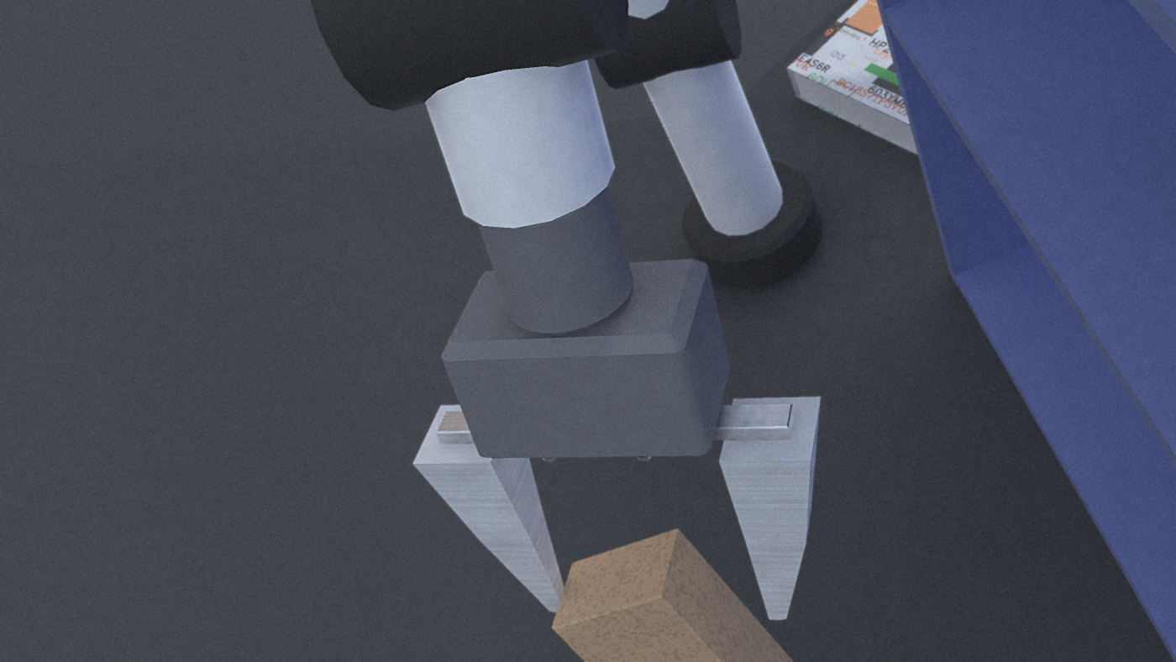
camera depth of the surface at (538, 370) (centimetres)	42.2
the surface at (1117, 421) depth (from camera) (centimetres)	67.3
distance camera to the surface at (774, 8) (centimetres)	97.3
